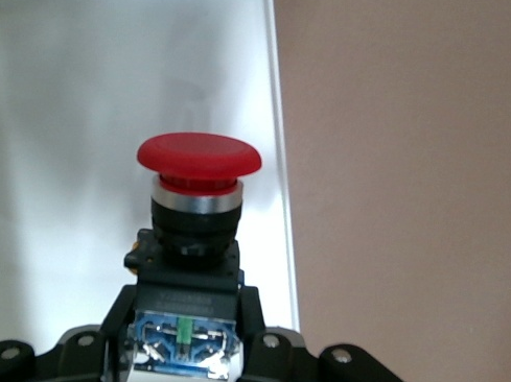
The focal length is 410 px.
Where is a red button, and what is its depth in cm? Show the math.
Pixel: (193, 162)
Edge pixels: (139, 161), (260, 165)
Apparent size = √((260 − 139)² + (165 − 161)²) = 121 px
Real size ≈ 3.8 cm
Depth = focal length × real size ÷ apparent size = 410 × 3.8 ÷ 121 = 12.9 cm
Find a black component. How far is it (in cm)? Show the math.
Pixel: (196, 240)
Edge pixels: (154, 233), (233, 238)
Apparent size = √((233 − 154)² + (238 − 233)²) = 79 px
Real size ≈ 2.5 cm
Depth = focal length × real size ÷ apparent size = 410 × 2.5 ÷ 79 = 13.0 cm
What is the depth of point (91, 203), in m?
0.20
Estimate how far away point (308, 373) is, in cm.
10.9
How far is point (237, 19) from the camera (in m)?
0.19
